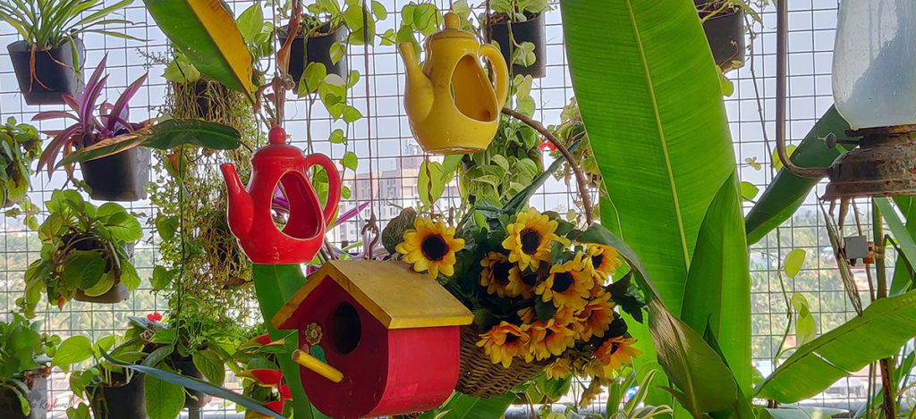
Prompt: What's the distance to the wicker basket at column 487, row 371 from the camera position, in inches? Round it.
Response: approx. 56 in

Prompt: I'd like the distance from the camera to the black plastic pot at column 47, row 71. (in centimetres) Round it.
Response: approx. 231 cm

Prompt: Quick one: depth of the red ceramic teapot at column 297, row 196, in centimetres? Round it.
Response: approx. 154 cm

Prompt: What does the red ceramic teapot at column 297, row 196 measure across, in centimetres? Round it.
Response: approx. 17 cm

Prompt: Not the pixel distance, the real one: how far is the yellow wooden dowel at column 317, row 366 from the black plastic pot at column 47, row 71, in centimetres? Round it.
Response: approx. 130 cm

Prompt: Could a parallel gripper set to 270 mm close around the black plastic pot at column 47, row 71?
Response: yes

